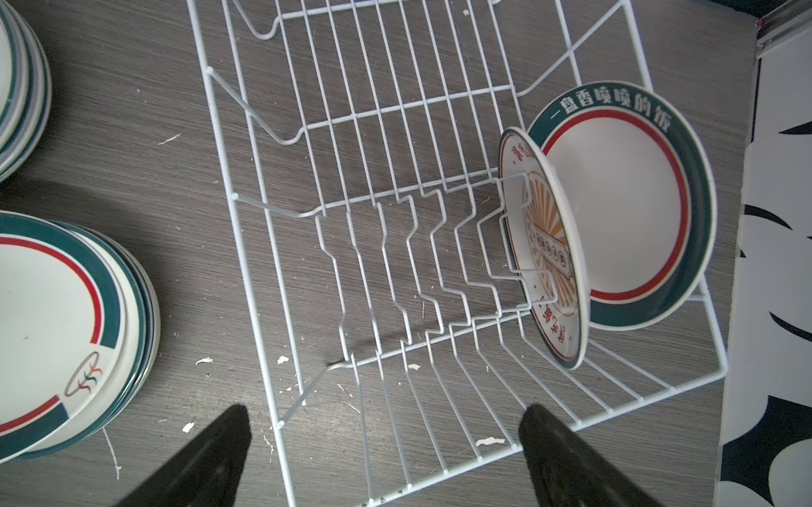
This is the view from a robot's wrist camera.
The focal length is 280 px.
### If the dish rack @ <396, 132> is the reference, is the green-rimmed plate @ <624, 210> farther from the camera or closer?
closer

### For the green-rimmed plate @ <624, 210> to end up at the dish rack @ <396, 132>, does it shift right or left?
left

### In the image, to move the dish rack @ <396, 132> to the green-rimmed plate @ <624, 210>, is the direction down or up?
down

